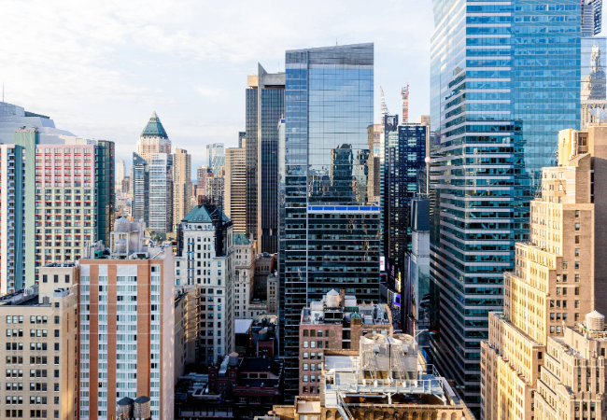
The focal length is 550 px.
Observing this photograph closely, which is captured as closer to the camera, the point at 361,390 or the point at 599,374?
the point at 361,390

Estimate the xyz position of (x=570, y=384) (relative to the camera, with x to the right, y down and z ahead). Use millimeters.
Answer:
(38082, 24877, 78250)

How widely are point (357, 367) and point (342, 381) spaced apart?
16.7 ft

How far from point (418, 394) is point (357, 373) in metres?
7.97

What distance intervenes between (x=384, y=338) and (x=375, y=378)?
11.3m

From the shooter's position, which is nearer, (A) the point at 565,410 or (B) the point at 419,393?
(B) the point at 419,393

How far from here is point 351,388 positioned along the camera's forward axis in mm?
65438

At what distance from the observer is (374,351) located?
69688mm

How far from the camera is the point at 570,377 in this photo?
78.3 metres

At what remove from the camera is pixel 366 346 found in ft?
231

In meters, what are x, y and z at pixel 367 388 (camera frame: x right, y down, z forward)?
(7.61, 21.28, 65.19)

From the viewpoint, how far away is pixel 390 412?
62.3 meters

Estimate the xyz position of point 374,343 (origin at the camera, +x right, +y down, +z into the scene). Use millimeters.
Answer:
(9446, 17596, 72438)

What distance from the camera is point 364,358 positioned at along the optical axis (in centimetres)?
6838

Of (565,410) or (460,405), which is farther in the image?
(565,410)

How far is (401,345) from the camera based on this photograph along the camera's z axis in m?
72.4

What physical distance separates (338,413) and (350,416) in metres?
2.36

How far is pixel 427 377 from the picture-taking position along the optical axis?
70250mm

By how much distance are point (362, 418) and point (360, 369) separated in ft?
22.5

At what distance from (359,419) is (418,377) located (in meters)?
10.6

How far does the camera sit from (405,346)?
72.6 meters
